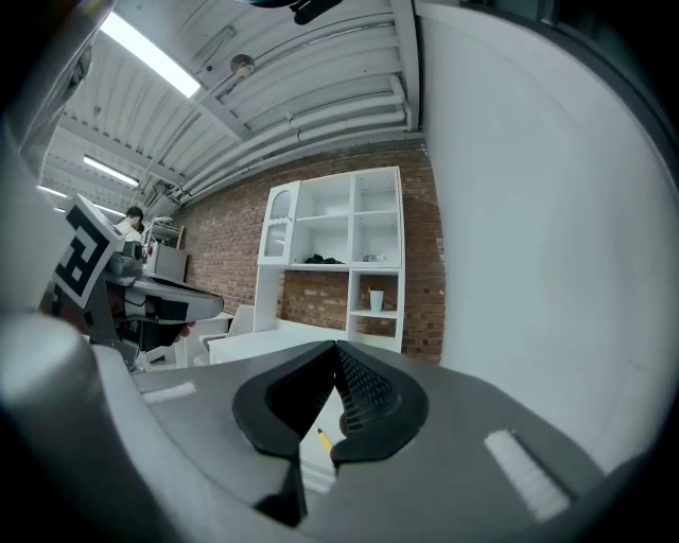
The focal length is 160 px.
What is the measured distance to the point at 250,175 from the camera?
6.297ft

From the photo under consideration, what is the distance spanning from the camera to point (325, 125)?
1.212 meters

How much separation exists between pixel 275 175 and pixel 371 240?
148.7 centimetres

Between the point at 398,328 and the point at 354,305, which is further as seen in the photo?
the point at 354,305

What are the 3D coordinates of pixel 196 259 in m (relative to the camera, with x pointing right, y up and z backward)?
(-2.261, 0.118, -2.079)

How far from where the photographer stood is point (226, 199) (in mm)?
2023

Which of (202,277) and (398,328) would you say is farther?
(202,277)

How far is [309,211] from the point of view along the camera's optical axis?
1258mm

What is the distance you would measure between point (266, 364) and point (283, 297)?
1431mm

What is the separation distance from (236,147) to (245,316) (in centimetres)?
190.1

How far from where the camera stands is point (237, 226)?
1.805 meters

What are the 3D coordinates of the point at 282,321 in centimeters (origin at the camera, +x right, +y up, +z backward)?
(-47.0, -46.8, -128.0)

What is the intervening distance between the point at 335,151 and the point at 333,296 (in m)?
1.492

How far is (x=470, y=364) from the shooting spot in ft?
1.733

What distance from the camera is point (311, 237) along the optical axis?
129.1cm

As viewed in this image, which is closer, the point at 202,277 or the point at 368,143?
the point at 368,143

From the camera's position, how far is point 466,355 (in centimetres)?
58.3
